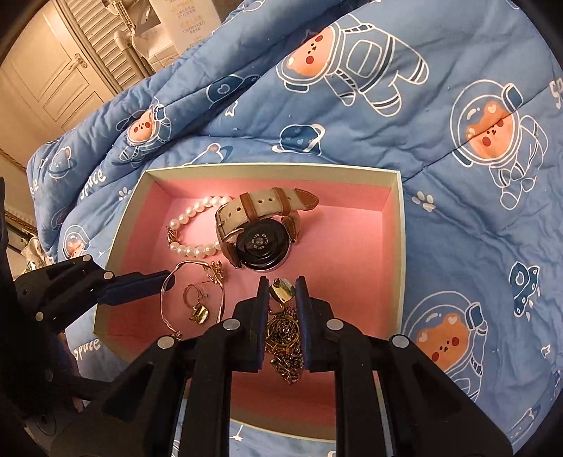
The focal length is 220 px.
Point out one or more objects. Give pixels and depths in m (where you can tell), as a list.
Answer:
- pink-lined box [396,246]: 0.103 m
- pearl bracelet [190,246]
- chain necklace [287,338]
- tag [197,309]: 0.148 m
- beige strap [263,203]: 0.112 m

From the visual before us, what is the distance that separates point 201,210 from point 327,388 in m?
0.17

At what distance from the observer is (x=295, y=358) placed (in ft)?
0.39

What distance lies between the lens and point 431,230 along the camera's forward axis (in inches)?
5.29

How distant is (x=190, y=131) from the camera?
0.735ft

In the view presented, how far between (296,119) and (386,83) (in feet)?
0.28

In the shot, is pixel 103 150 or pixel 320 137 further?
pixel 103 150

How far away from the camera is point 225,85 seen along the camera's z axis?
6.77 inches

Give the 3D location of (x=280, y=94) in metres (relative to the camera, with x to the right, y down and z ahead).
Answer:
(0.000, -0.110, 0.156)

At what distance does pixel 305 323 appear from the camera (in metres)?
0.08

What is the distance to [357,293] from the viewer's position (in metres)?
0.13

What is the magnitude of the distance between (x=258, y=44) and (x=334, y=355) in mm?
227

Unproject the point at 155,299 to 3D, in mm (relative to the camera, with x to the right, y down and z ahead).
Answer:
(-111, 64, 160)

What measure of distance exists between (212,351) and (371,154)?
0.16m

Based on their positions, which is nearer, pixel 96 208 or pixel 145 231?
pixel 145 231

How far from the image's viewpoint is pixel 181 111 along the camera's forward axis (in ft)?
0.60

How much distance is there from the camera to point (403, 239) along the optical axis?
0.308 feet

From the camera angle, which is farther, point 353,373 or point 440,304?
point 440,304
